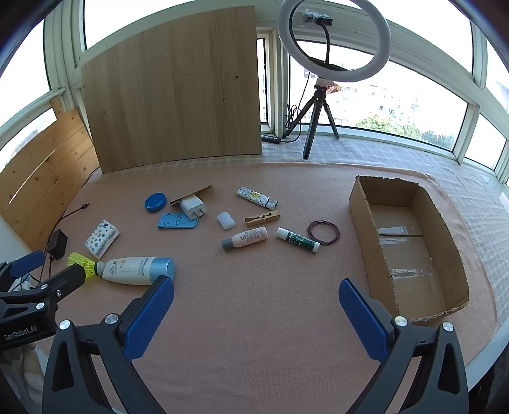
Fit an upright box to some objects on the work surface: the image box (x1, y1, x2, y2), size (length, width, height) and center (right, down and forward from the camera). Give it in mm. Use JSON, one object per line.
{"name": "white lotion bottle", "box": [221, 226, 268, 250], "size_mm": [70, 16, 19], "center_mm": [-14, 51, 296]}

